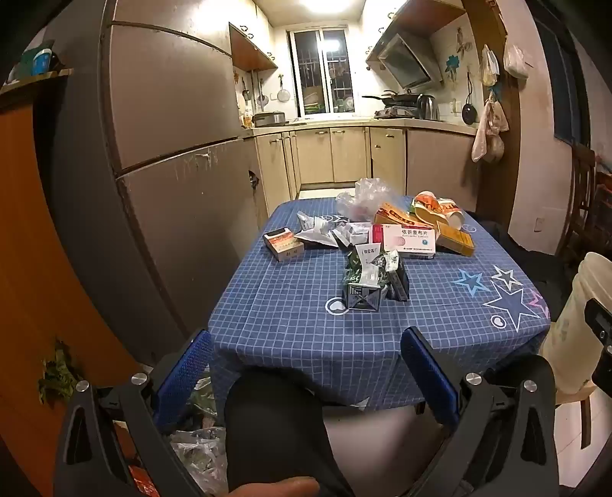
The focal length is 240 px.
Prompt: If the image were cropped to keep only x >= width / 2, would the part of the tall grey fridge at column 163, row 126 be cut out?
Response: Yes.

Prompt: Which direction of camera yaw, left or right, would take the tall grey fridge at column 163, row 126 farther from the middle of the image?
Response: Right.

